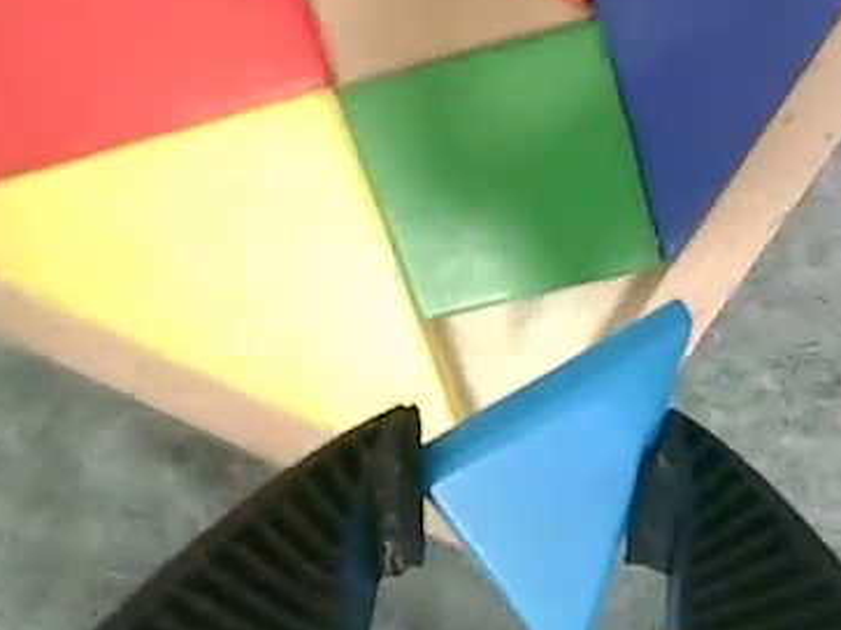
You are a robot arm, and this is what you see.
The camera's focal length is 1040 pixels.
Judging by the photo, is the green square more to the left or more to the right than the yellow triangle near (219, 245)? right
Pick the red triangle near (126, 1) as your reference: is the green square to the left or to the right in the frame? right
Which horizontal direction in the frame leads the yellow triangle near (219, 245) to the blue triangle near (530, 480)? right
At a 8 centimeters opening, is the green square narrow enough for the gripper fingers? yes
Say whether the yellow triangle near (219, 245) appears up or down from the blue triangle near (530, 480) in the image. up
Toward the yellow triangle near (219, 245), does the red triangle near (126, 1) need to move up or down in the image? down
